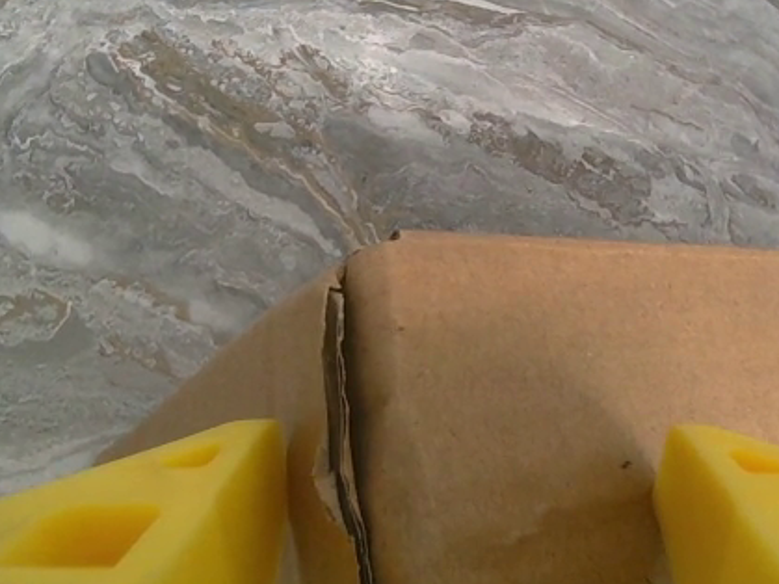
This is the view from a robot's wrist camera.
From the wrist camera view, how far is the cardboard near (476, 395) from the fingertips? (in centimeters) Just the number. 0.9
